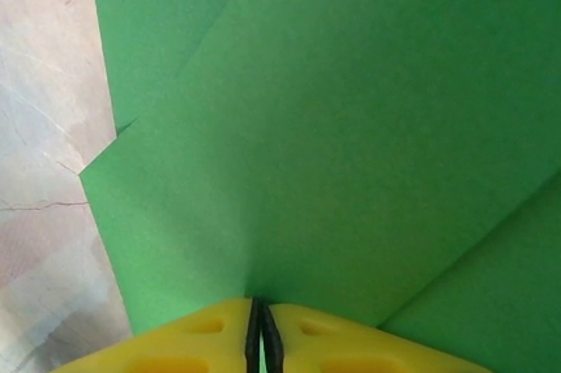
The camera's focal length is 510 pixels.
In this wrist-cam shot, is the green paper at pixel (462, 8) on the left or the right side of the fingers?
right
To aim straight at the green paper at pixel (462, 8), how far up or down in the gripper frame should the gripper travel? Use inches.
up by 2.4
